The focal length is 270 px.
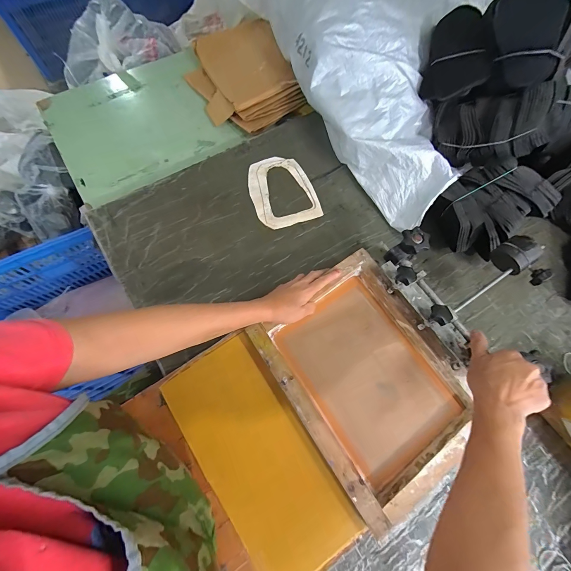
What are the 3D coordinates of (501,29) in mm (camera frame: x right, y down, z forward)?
(395, -467, 498)

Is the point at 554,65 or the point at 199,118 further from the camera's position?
the point at 199,118

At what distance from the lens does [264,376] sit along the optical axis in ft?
1.538

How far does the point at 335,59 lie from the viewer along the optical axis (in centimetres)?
59.6

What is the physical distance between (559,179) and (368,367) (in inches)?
24.06

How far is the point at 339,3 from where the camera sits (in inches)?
23.10

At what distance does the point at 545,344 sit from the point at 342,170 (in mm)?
580

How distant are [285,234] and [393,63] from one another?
0.427 meters

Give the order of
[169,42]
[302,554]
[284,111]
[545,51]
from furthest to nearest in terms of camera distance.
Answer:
[169,42] → [284,111] → [545,51] → [302,554]

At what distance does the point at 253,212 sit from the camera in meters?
0.630

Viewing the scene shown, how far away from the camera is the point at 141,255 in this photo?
1.880 ft

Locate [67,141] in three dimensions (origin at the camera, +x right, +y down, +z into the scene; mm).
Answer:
(-618, -408, 774)

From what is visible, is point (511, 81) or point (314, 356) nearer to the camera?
point (314, 356)

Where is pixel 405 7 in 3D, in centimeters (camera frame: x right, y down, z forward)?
(26.0, -60.3, 59.1)

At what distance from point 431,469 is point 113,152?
980 mm

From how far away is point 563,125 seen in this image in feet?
1.993

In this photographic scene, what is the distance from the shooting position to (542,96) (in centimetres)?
50.4

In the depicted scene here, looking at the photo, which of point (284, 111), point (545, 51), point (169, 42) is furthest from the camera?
point (169, 42)

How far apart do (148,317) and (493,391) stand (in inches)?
16.58

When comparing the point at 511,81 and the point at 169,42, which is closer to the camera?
the point at 511,81

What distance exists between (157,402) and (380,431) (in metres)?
0.368

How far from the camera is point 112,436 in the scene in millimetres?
230

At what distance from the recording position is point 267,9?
83.3 centimetres
